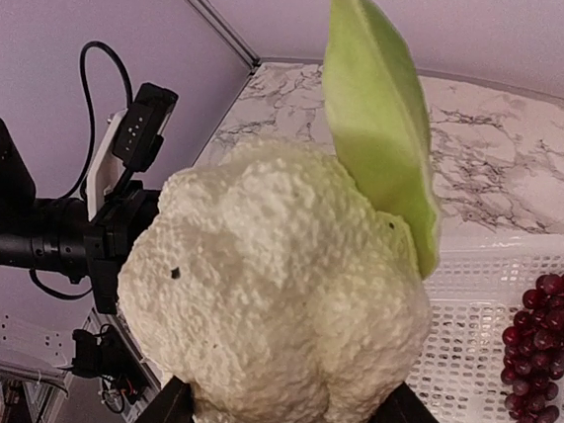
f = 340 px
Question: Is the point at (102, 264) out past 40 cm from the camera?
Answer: no

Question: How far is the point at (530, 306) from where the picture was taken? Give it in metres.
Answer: 0.263 m

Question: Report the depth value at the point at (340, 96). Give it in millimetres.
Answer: 83 mm

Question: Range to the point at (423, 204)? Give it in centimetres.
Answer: 8.0 cm

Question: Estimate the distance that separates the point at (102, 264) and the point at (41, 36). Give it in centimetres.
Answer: 59.9 cm

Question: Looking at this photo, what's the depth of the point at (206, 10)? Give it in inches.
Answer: 27.6 in

